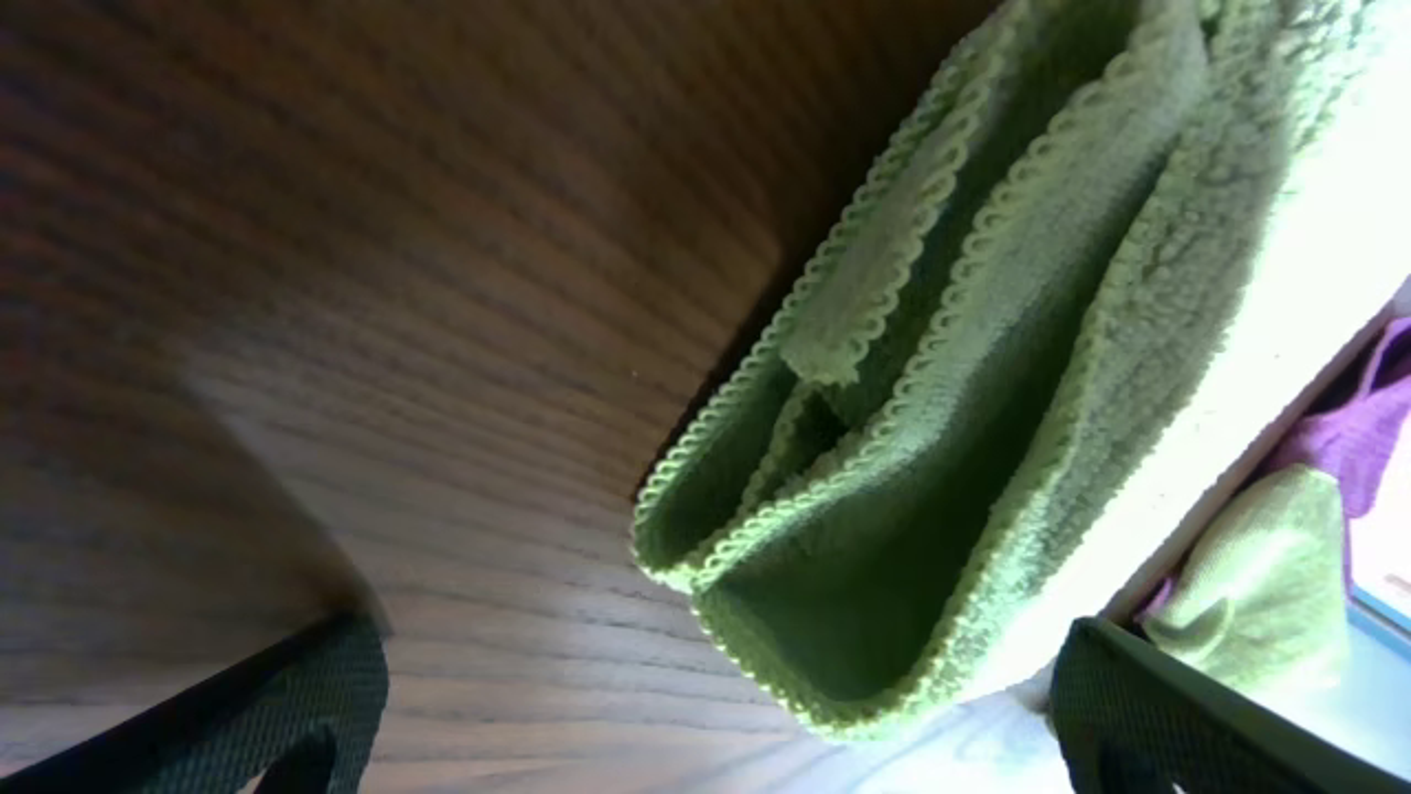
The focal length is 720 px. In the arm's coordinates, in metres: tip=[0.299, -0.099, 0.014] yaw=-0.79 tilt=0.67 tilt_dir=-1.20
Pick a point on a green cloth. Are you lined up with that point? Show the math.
Green cloth: at (885, 486)
Where the gripper would land if lowered vertically: (634, 560)
Error right in the picture ~ 0.029 m
Error up in the picture ~ 0.015 m
Picture right, in the arm's axes = (cos(yaw), sin(yaw)) = (cos(-0.79), sin(-0.79)) = (0.704, -0.710)
Picture up, in the arm's axes = (-sin(yaw), cos(yaw)) = (0.710, 0.704)
Move = error right * picture right + error up * picture up = 0.029 * (0.704, -0.710) + 0.015 * (0.710, 0.704) = (0.031, -0.010) m
New position = tip + move = (0.299, -0.099) + (0.031, -0.010) = (0.330, -0.109) m
Distance to move = sqrt(0.031**2 + (-0.010)**2) = 0.033 m
Lined up (within 0.02 m)? 0.033 >= 0.02, so no
